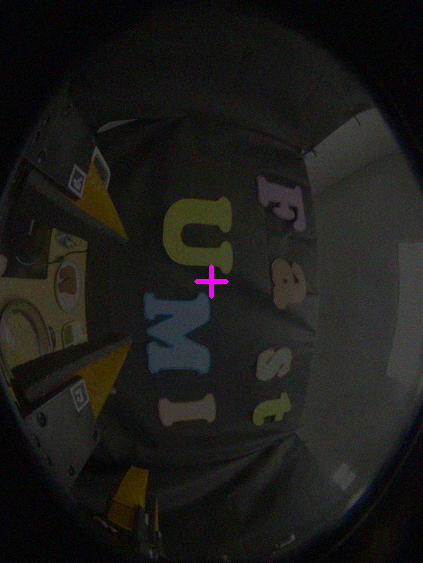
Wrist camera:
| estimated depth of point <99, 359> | 90mm. |
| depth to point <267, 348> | 872mm. |
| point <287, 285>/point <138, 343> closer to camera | Point <138, 343>. |
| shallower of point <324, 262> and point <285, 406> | Point <285, 406>. |
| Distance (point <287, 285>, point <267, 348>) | 353mm. |
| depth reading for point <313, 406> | 1973mm. |
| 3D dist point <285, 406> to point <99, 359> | 1263mm. |
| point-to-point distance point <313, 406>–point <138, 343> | 2976mm. |
